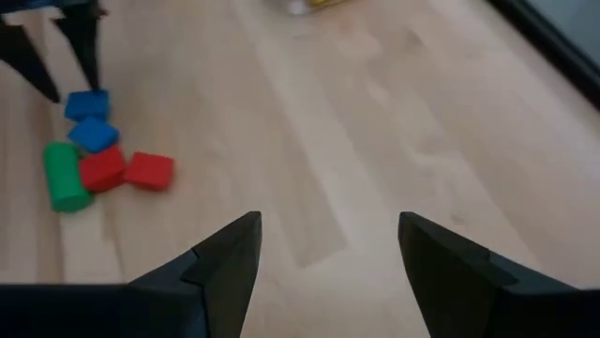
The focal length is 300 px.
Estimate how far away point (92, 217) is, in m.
0.279
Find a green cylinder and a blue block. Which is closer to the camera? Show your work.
Green cylinder: at (69, 196), depth ~ 26.1 cm
Blue block: at (92, 134), depth ~ 29.3 cm
Depths: 26.1 < 29.3
Closer to the camera: green cylinder
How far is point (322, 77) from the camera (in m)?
0.340
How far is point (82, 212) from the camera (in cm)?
28.1
